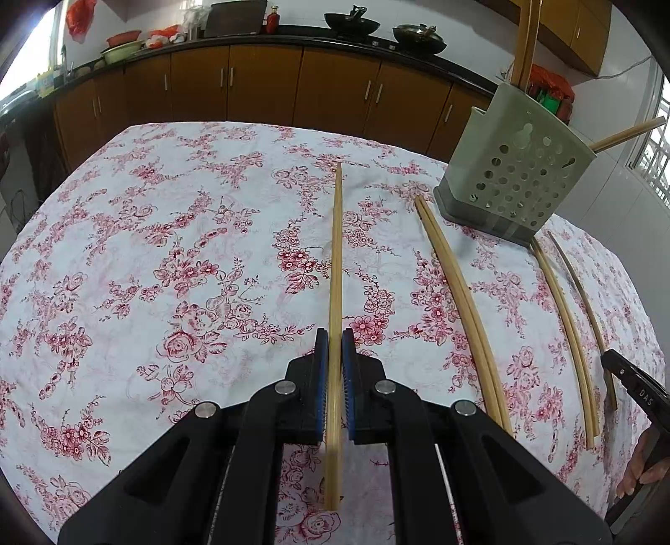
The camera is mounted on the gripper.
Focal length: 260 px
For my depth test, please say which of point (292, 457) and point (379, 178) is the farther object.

Point (379, 178)

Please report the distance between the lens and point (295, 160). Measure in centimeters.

Approximately 24.3 cm

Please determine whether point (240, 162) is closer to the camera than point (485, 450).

No

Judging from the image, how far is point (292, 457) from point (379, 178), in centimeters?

Approximately 24.5 cm

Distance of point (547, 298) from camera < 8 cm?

No

